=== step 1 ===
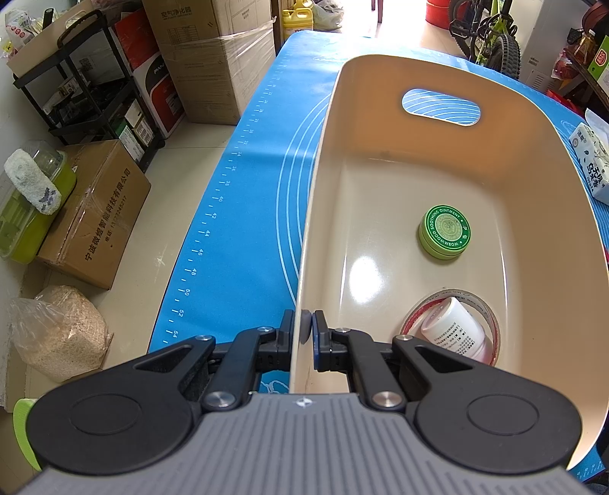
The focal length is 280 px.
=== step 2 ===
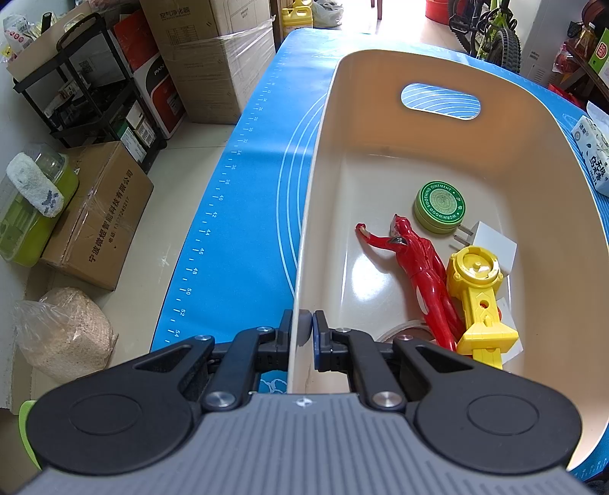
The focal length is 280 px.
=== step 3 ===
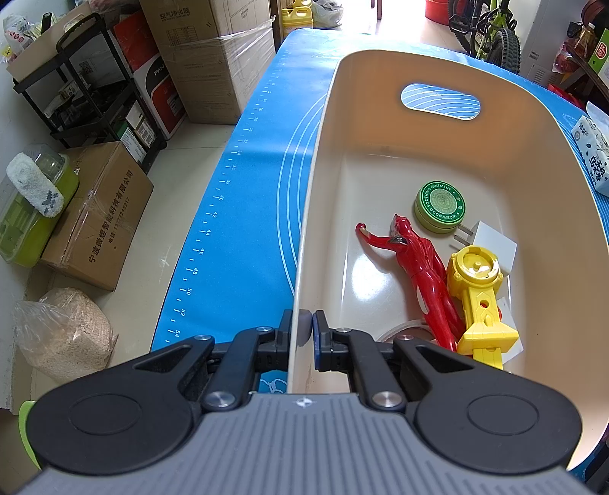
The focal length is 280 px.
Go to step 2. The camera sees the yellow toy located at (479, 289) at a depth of 17.2 cm.
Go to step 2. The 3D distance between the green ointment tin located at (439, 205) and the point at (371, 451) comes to 23.7 cm.
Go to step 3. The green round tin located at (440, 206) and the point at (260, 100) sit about 26.4 cm from each other.
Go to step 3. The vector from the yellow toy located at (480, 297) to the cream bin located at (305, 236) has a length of 14.0 cm.
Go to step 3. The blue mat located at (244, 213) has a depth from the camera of 26.9 cm.
